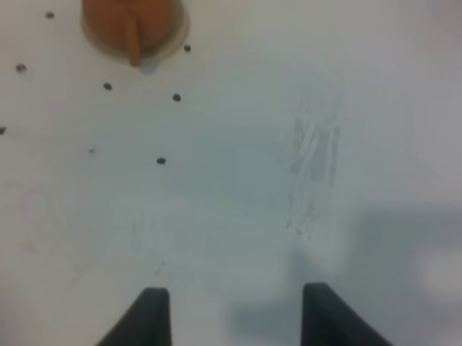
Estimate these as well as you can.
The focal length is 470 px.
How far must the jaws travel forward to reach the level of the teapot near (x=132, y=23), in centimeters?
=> I'd say 36 cm.
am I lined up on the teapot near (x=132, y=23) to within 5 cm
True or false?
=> false
